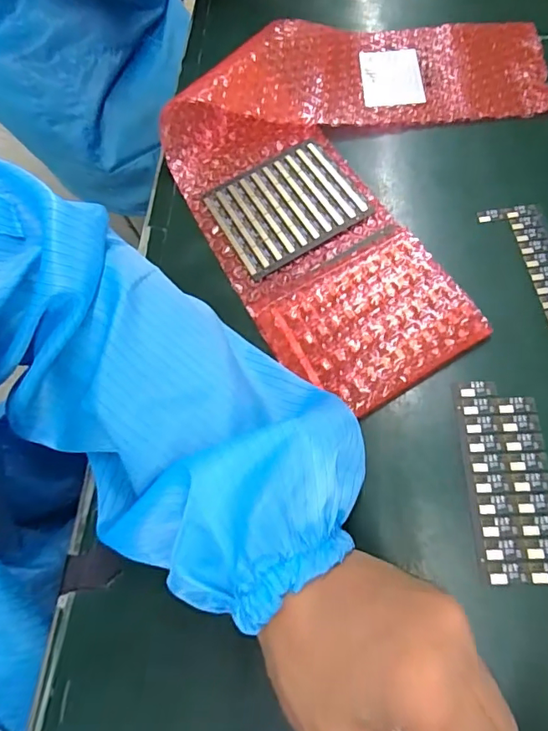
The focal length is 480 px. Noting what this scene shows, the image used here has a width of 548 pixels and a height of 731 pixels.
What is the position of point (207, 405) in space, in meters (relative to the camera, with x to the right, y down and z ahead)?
(-0.030, 0.016, 0.249)

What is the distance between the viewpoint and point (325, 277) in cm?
30.8

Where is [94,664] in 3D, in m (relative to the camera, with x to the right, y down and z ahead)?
(-0.083, 0.138, 0.280)

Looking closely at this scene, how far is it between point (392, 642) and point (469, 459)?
4.38 inches

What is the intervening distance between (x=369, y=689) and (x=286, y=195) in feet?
0.91

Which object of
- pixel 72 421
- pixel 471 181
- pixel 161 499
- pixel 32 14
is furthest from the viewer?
pixel 32 14

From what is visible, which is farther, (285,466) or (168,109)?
(168,109)

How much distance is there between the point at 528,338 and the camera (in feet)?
0.93

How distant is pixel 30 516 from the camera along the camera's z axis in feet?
1.33

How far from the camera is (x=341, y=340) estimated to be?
0.962 feet

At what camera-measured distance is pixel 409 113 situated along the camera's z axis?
34.3 cm

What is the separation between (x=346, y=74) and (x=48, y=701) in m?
0.43

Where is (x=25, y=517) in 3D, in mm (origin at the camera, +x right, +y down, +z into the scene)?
(-176, 101, 406)

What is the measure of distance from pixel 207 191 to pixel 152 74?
374mm

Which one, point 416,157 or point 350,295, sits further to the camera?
point 416,157

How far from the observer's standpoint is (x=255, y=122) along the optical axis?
366 mm

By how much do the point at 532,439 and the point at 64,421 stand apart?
0.833 ft

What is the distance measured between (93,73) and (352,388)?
0.55 m

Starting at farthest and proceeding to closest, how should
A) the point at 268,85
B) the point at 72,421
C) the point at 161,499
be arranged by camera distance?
the point at 268,85, the point at 72,421, the point at 161,499

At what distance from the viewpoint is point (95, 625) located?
0.28 meters

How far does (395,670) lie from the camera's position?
187mm

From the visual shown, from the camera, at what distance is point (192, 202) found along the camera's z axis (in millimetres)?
354
